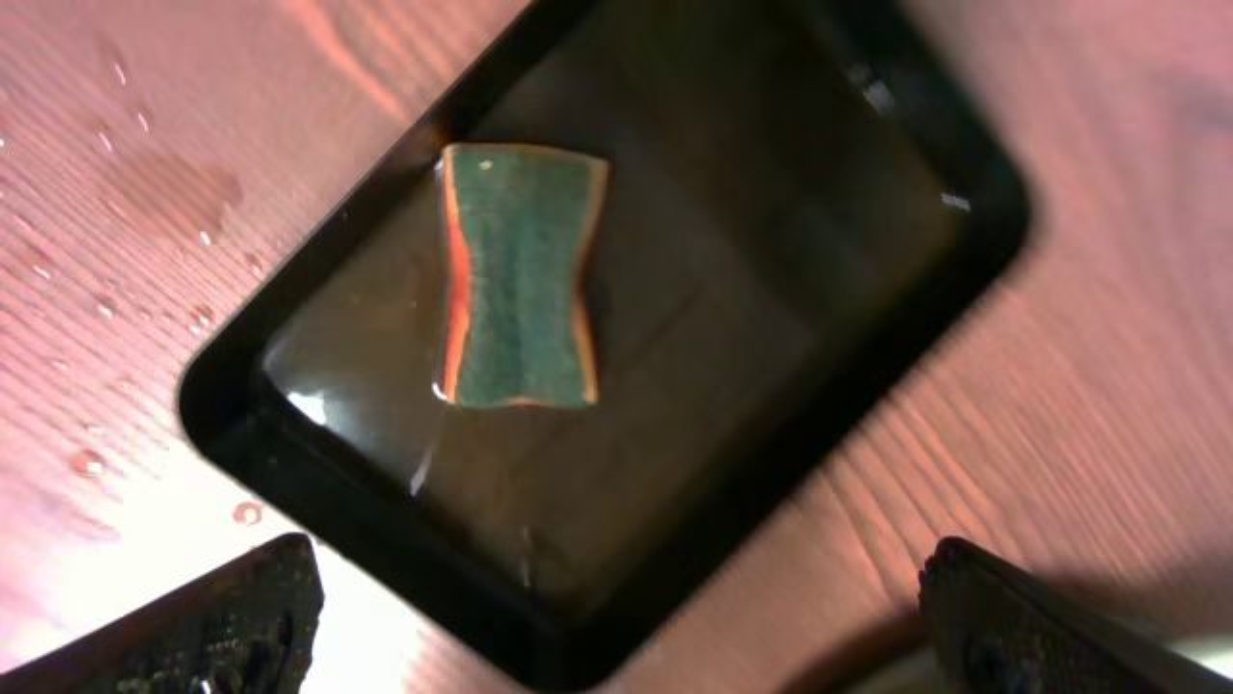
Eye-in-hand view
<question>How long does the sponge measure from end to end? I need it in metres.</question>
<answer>Roughly 0.090 metres at its longest.</answer>
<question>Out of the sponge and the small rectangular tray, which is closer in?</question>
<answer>That's the sponge.</answer>
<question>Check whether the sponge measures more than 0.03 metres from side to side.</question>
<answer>yes</answer>
